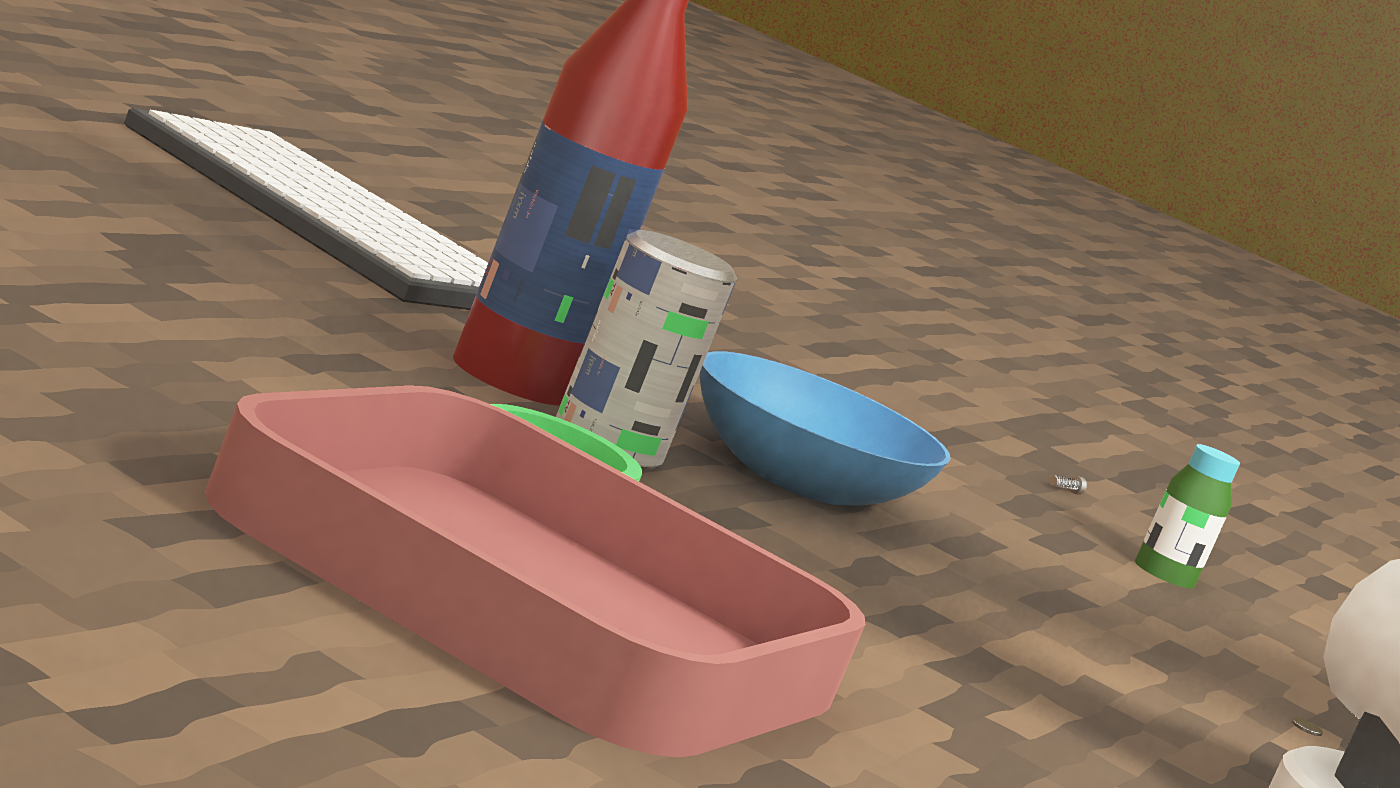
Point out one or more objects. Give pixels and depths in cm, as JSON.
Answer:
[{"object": "tray", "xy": [548, 540], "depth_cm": 135.9}, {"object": "bolt", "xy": [1069, 483], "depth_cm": 193.7}]

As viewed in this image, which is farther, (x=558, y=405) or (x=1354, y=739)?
(x=558, y=405)

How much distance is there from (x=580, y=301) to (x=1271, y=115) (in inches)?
99.43

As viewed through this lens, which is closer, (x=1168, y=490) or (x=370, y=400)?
(x=370, y=400)

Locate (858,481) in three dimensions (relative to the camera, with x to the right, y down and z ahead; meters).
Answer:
(0.092, 0.051, 1.611)

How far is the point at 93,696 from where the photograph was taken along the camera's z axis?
986 mm

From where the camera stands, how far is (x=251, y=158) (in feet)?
6.142

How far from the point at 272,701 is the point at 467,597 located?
136mm

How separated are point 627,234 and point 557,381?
0.095 m

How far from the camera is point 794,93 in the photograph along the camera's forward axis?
3661 mm

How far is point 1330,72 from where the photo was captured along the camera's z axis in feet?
12.827

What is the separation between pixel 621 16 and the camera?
1586 millimetres

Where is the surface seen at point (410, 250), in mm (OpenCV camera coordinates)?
(-186, -92, 1790)

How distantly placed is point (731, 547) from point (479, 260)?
556 mm

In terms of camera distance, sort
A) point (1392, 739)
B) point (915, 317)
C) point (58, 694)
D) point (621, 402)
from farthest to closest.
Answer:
point (915, 317), point (621, 402), point (1392, 739), point (58, 694)

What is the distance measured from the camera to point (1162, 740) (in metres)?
1.449

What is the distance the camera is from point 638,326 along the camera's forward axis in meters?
1.530

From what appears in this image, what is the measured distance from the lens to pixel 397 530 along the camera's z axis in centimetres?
117.5
